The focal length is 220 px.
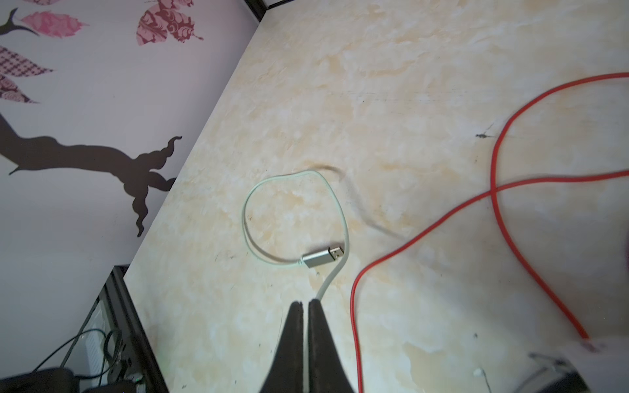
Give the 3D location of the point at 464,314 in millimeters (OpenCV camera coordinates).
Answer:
(123, 92, 170)

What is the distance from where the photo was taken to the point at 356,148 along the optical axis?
27.8cm

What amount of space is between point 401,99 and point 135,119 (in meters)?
0.549

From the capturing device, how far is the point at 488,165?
0.196 metres

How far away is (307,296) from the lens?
0.243 meters

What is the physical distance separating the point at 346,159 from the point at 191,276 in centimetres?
30.3

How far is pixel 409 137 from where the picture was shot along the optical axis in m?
0.245

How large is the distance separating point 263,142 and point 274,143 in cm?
2.8

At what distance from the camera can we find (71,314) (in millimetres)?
492

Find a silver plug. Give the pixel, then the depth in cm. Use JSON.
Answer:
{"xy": [321, 256], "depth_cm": 24.8}

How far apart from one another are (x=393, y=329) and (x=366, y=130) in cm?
20.3

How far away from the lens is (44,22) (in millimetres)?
375

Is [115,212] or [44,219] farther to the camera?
[115,212]

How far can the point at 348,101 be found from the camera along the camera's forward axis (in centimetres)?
31.3

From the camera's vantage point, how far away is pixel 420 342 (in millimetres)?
178

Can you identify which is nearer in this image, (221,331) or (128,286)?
(221,331)

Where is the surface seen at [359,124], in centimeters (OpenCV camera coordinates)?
(7.1, -7.6, 28.9)

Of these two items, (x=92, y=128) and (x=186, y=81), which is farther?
(x=186, y=81)
